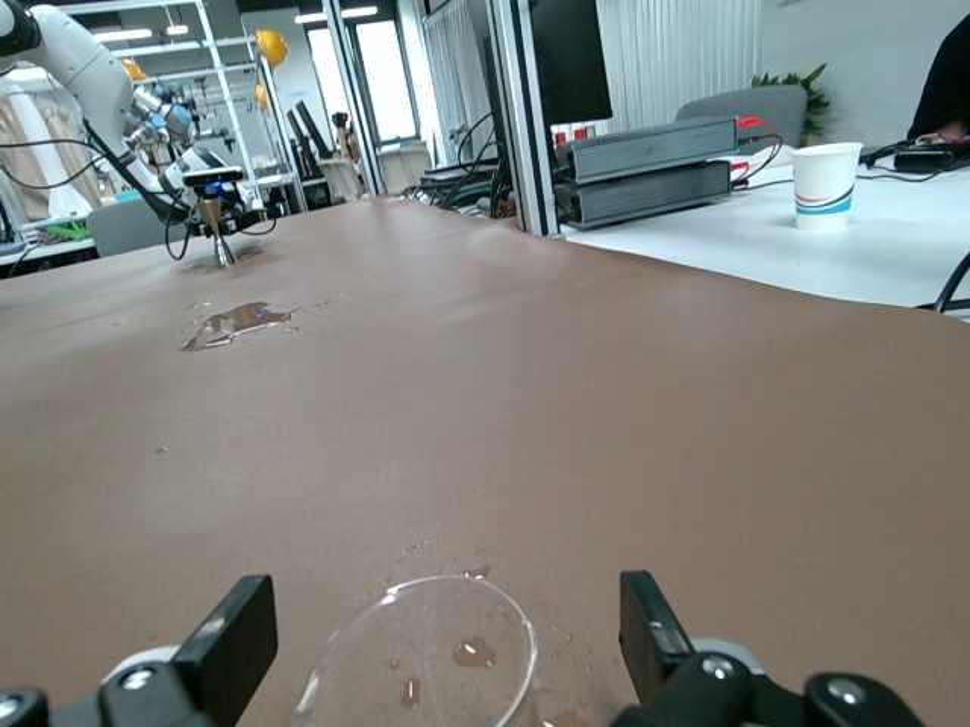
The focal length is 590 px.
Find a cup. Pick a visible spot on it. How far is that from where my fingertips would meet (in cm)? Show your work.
Where the fingertips would meet: at (449, 579), depth ~ 16.4 cm
Cup: at (443, 655), depth ~ 20.1 cm
Forward = object depth - fingertip depth = 20.1 - 16.4 = 3.7 cm
Right of the fingertips ~ -0.5 cm
Down from the fingertips ~ 4.0 cm
Straight-line distance = sqrt(forward**2 + right**2 + down**2) = sqrt(3.7**2 + (-0.5)**2 + 4.0**2) = 5.5 cm
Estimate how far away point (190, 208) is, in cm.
105.9
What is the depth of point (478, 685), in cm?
18.8
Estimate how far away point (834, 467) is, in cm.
25.5
